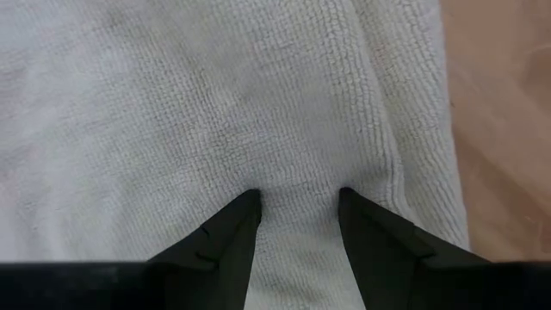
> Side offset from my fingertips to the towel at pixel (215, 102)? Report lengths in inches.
left 1.3 inches
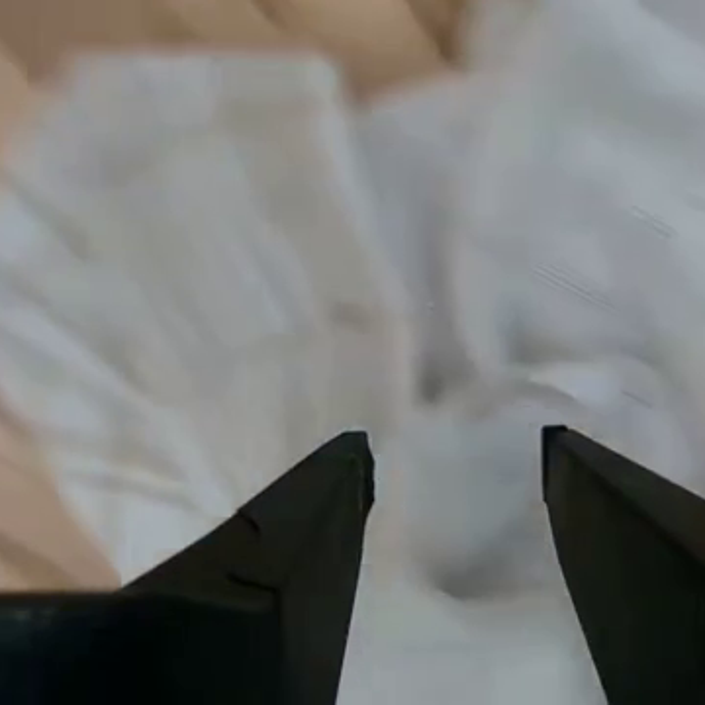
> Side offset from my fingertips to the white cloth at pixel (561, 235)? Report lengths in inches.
right 1.2 inches
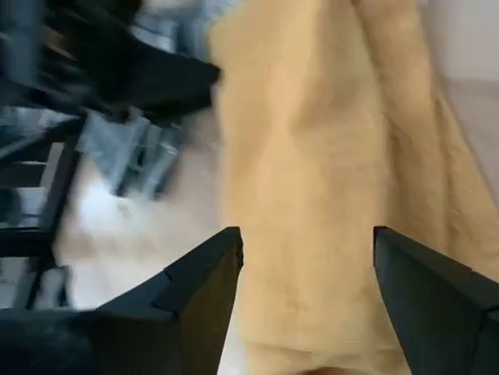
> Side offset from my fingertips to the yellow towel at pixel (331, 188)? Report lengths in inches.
right 0.7 inches
